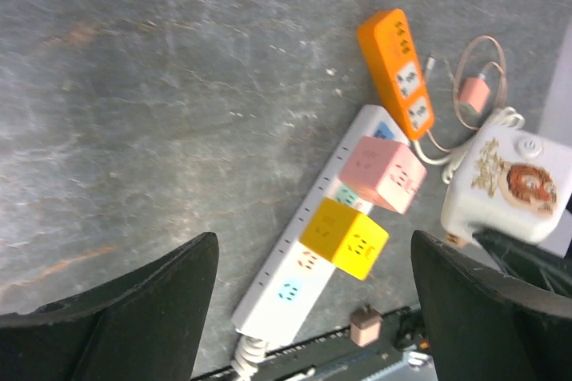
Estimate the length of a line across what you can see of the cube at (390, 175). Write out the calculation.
Actual size ~ 8.2 cm
Endpoints: (352, 154), (417, 190)
Size in pixels = sqrt((417 - 352)**2 + (190 - 154)**2) = 74 px
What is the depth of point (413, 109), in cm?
43.6
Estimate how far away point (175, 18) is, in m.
0.28
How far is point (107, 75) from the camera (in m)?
0.26
